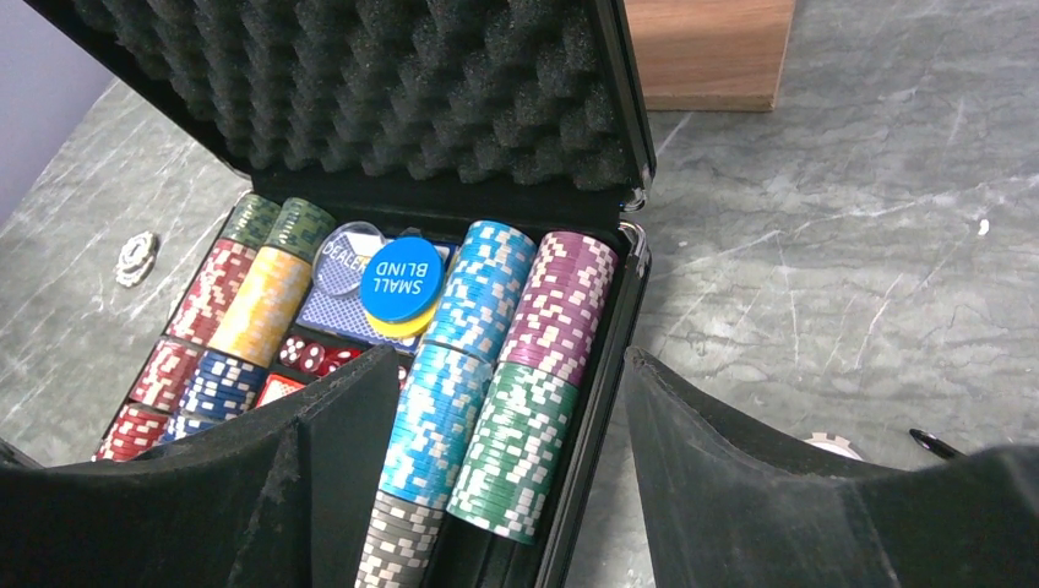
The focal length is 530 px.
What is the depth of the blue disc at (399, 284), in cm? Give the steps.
Physical span ≈ 4.9 cm
Edges: (382, 320), (423, 239)
Span in pixels = √((423 - 382)² + (320 - 239)²) = 91 px
Depth = focal length · physical span / span in pixels = 530 · 4.9 / 91 = 28.5 cm
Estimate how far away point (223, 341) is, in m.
0.31
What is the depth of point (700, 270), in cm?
27.2
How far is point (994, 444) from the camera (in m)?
0.20
